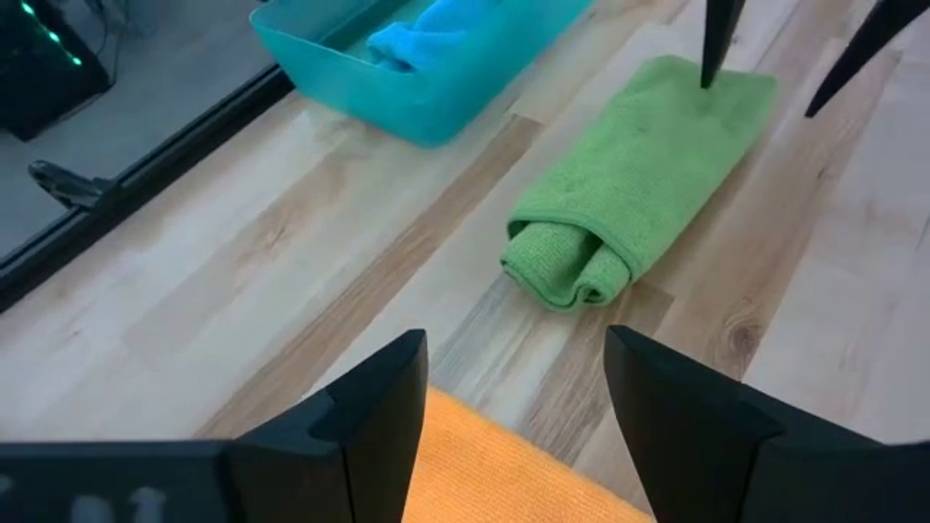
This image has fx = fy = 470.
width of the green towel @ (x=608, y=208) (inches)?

3.1in.

